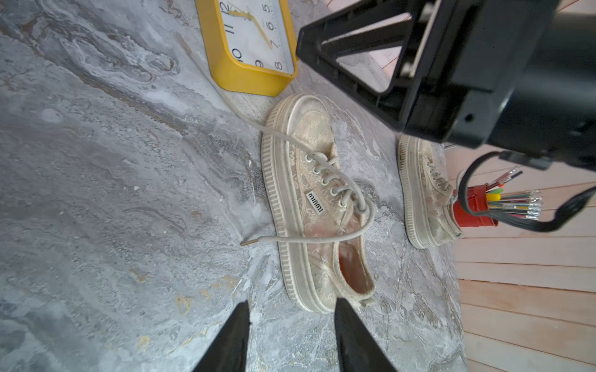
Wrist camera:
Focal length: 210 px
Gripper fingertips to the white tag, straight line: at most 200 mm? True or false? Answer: true
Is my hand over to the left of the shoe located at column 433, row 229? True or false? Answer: true
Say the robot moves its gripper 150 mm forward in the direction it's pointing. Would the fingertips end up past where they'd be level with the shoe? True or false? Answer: false
